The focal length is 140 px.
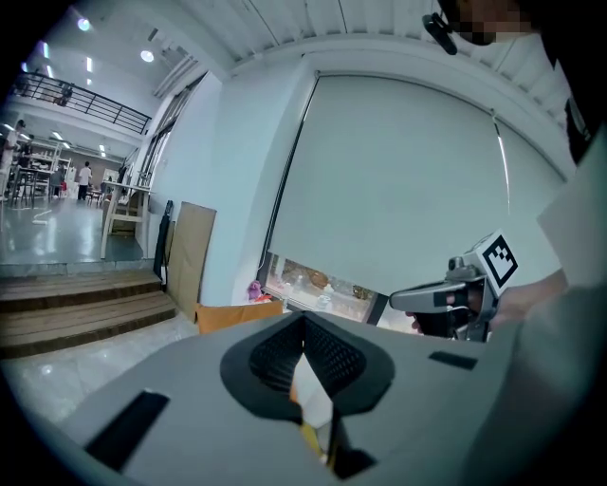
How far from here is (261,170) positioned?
0.843 m

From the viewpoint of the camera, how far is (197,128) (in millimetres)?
1217

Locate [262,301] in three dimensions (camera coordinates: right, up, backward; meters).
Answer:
(-0.322, -0.471, -1.053)

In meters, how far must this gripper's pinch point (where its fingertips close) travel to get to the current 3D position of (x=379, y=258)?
0.846

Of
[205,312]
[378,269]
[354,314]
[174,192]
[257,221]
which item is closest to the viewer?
[205,312]

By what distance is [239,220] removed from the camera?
0.894 meters

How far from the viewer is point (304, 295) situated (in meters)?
1.253

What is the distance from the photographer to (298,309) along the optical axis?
1052mm

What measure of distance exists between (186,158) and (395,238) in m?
2.183

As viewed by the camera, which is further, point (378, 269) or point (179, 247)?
point (179, 247)

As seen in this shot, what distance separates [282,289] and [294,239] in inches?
21.37

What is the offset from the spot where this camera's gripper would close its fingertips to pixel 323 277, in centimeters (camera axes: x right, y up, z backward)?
(16.9, -25.8, -108.9)

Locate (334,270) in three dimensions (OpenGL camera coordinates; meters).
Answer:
(0.205, -0.189, -0.922)

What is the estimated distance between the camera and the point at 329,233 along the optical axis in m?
0.938

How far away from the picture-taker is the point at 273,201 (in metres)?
1.065

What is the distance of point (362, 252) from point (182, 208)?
165.6 centimetres

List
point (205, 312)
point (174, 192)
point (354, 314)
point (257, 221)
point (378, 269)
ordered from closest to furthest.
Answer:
1. point (205, 312)
2. point (378, 269)
3. point (257, 221)
4. point (354, 314)
5. point (174, 192)

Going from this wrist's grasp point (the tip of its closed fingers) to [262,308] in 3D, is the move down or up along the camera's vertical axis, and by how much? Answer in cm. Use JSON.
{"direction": "down", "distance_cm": 25.8}

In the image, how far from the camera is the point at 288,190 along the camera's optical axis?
3.461 ft

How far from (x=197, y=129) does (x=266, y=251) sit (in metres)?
1.723

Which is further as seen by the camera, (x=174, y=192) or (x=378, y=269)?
(x=174, y=192)

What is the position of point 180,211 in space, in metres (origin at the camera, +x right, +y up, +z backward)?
(-1.239, 0.306, -1.172)

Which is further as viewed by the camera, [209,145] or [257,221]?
[209,145]

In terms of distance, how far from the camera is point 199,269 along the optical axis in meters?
1.007

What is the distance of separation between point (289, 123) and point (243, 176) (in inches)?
21.58

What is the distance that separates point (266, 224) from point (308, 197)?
1.230 feet

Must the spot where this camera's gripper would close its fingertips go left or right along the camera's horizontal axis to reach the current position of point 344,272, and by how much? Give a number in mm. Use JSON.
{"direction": "right", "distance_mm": 261}
